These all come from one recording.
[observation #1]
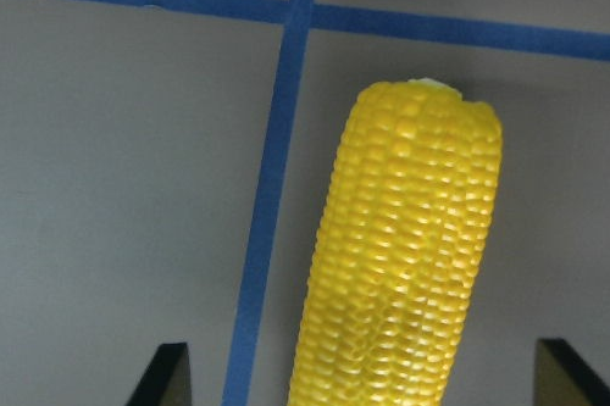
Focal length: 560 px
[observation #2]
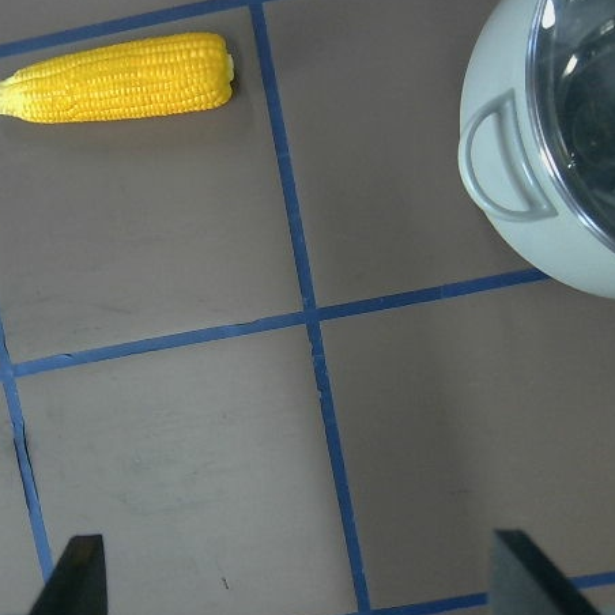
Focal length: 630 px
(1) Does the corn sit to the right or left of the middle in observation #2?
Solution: left
